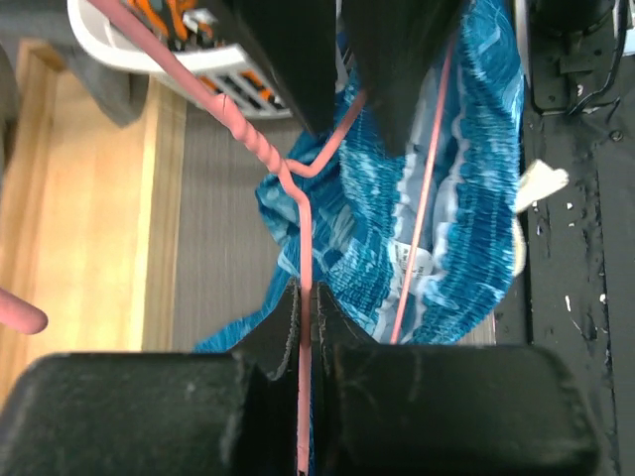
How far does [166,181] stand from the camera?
44.9 cm

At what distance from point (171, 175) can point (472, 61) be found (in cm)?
35.3

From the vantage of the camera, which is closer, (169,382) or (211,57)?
(169,382)

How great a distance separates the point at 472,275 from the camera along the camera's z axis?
0.715 feet

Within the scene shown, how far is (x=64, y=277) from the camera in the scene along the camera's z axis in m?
0.507

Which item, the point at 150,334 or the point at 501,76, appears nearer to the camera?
the point at 501,76

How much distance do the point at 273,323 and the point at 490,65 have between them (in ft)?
0.687

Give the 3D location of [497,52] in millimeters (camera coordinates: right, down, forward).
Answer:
(108, -114, 233)

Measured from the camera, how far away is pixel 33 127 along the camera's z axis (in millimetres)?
525

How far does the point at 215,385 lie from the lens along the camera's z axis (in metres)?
0.033

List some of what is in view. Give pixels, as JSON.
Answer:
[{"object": "hanger", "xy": [306, 238]}]

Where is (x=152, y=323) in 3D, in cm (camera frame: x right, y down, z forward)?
(-18.1, 9.1, 42.2)

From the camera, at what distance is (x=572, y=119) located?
363 millimetres

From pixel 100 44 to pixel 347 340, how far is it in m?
0.356

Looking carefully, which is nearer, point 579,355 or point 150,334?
point 579,355

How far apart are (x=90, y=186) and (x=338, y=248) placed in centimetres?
36.6

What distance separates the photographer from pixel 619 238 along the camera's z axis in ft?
1.112

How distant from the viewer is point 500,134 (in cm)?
21.9
